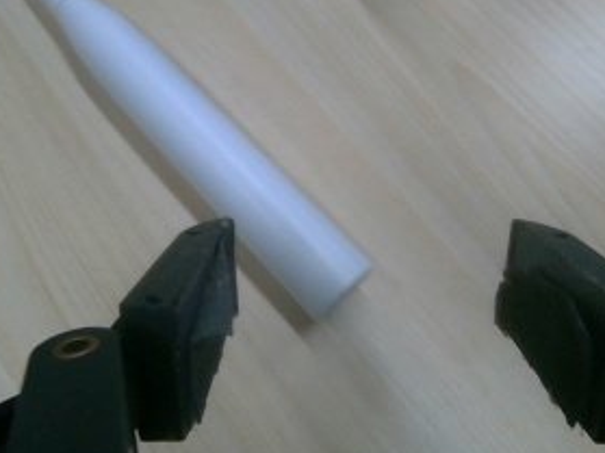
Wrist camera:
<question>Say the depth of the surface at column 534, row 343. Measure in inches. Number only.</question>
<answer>3.4</answer>
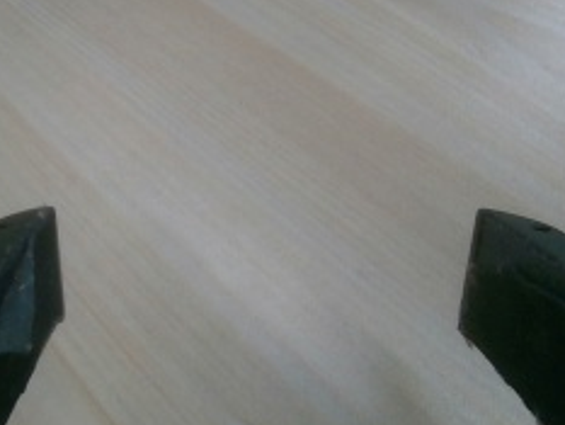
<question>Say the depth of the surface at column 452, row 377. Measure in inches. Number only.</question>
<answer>5.2</answer>
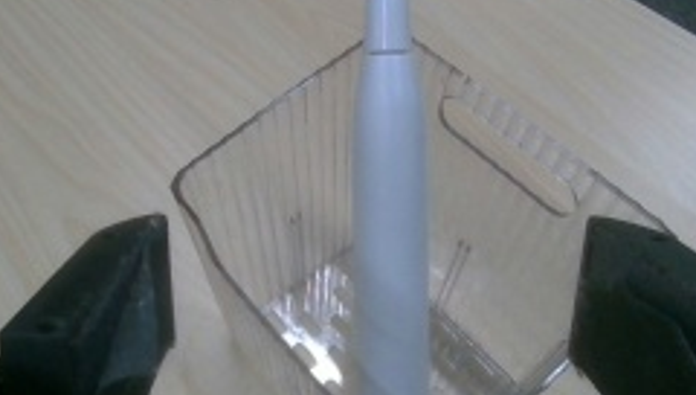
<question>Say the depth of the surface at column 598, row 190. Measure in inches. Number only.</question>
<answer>6.9</answer>
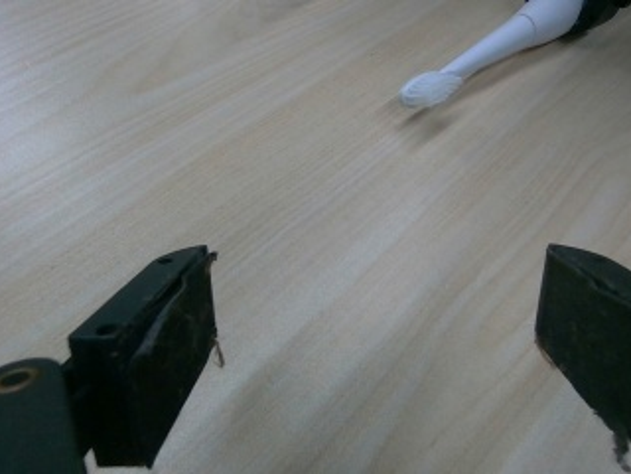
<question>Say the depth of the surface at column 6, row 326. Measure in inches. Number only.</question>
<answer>5.4</answer>
